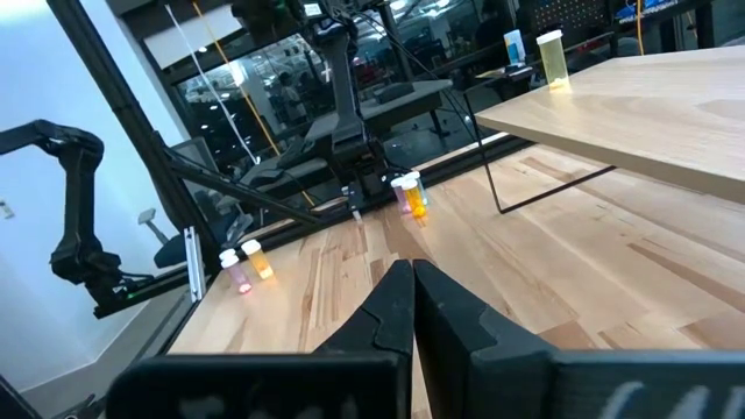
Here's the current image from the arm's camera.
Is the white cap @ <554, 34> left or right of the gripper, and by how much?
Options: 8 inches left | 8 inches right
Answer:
8 inches right
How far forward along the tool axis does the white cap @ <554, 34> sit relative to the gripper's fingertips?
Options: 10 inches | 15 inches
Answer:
15 inches
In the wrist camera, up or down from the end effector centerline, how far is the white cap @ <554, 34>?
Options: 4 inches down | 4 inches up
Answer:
4 inches up
